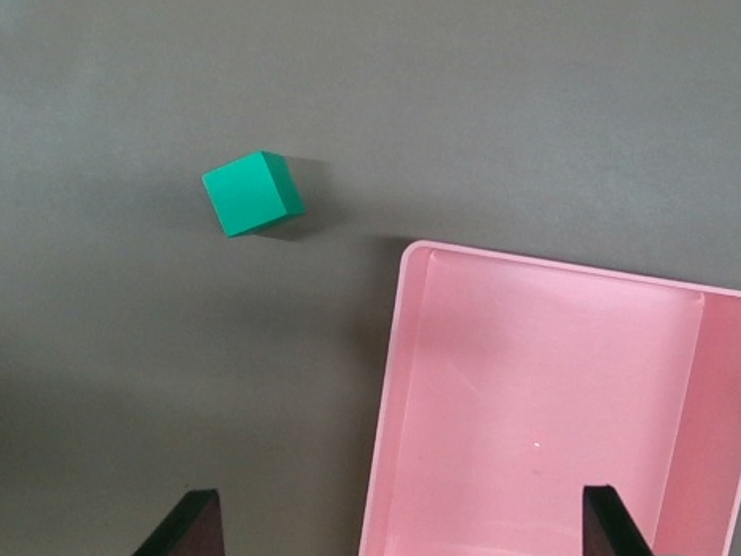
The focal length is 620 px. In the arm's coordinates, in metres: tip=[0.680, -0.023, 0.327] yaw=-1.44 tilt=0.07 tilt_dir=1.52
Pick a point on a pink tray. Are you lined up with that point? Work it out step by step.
Pink tray: at (543, 380)
Going straight down, the gripper lands at: (455, 305)
Error right in the picture ≈ 0.070 m
Error up in the picture ≈ -0.062 m
Picture right, in the arm's axes = (cos(yaw), sin(yaw)) = (cos(-1.44), sin(-1.44)) = (0.130, -0.991)
Picture up, in the arm's axes = (-sin(yaw), cos(yaw)) = (0.991, 0.130)
Move = error right × picture right + error up × picture up = 0.070 × (0.130, -0.991) + (-0.062) × (0.991, 0.130) = (-0.052, -0.077) m
Goal = tip + move = (0.680, -0.023) + (-0.052, -0.077) = (0.628, -0.100) m
Length of the move = √((-0.052)² + (-0.077)²) = 0.093 m
Lined up (within 0.02 m)? 0.093 ≥ 0.02, so no
